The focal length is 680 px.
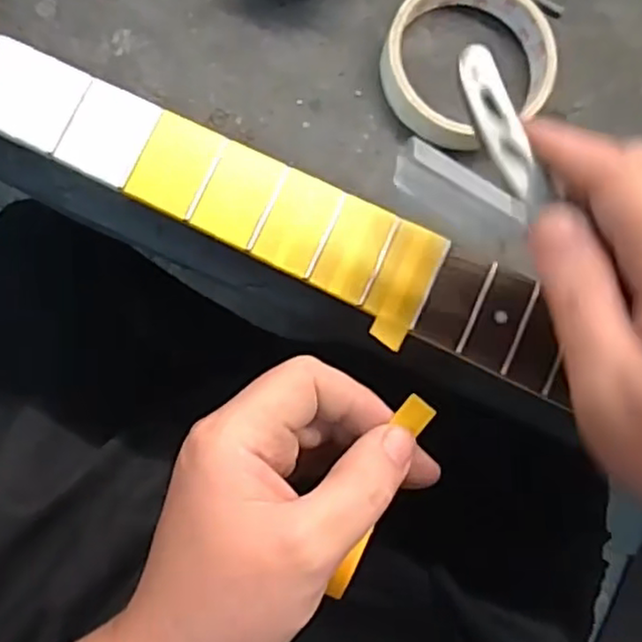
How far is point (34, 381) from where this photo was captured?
46.2 cm

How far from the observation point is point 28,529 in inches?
16.43

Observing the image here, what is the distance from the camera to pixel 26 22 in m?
0.338

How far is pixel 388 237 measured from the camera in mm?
316

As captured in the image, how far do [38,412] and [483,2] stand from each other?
0.371 m

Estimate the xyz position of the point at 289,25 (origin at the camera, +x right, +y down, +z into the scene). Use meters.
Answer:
(-0.017, -0.150, 0.357)

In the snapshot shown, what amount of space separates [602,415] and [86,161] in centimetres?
23.5

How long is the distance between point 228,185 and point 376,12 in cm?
13.3

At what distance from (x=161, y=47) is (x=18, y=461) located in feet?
0.915

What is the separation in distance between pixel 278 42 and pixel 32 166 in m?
0.139

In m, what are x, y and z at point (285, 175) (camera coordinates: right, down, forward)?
(-0.017, -0.065, 0.314)

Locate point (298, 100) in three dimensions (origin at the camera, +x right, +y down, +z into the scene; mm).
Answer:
(-13, -111, 352)

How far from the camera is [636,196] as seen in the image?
0.772ft

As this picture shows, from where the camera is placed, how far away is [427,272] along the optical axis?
0.317 m

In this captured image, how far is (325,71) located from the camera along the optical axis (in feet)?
1.170

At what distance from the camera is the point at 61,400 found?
46.0 centimetres

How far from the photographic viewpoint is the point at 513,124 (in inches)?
10.49
